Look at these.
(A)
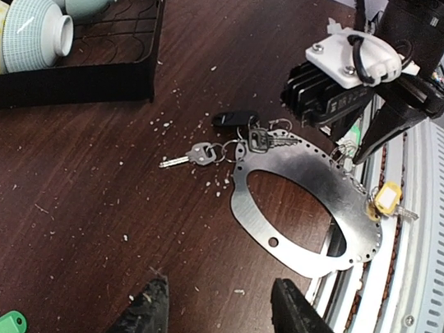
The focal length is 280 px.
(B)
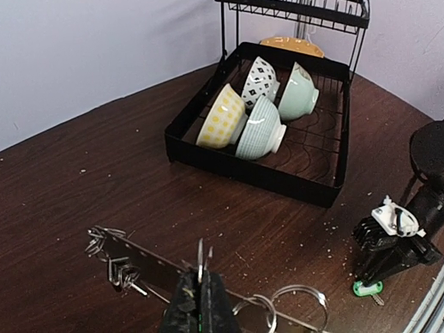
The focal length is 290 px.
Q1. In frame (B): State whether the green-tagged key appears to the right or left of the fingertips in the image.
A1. Right

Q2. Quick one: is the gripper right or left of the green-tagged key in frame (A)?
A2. Right

